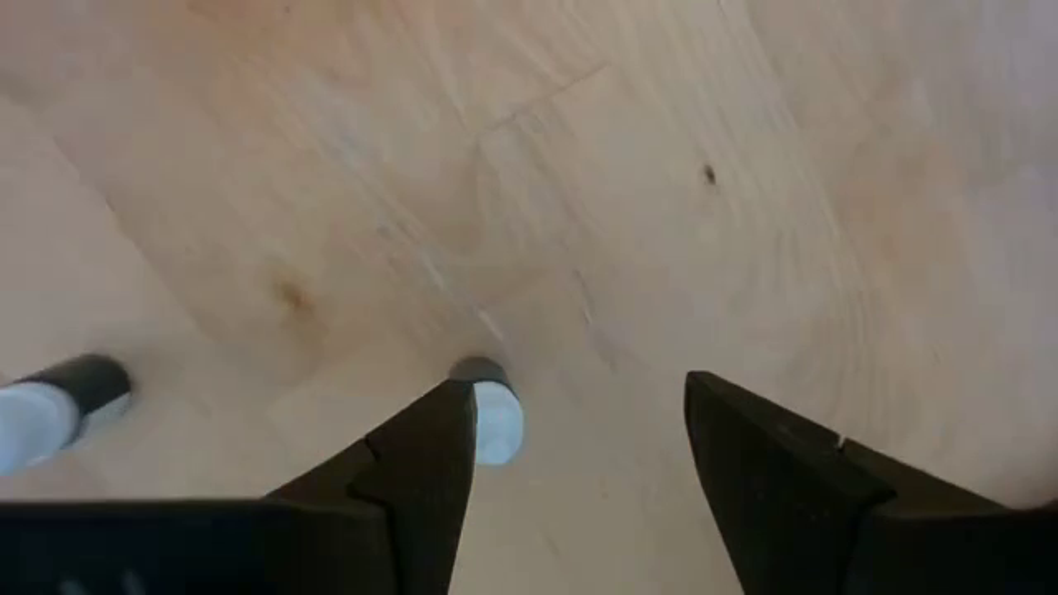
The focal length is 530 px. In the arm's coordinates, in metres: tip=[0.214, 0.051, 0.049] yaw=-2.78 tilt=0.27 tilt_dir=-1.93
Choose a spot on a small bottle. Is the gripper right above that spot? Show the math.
Small bottle: at (75, 395)
Spot straight below the gripper: (530, 325)
Offset right in the image ≈ -0.116 m
Offset up in the image ≈ -0.008 m
Image right, in the arm's axes = (cos(yaw), sin(yaw)) = (cos(-2.78), sin(-2.78)) = (-0.935, -0.354)
Image up, in the arm's axes = (-sin(yaw), cos(yaw)) = (0.354, -0.935)
Move = offset right × image right + offset up × image up = -0.116 × (-0.935, -0.354) + (-0.008) × (0.354, -0.935) = (0.106, 0.049) m
Target = tip + move = (0.214, 0.051) + (0.106, 0.049) = (0.320, 0.100) m
Distance to move = √(0.106² + 0.049²) = 0.117 m
Lined up (within 0.02 m)? 0.117 ≥ 0.02, so no
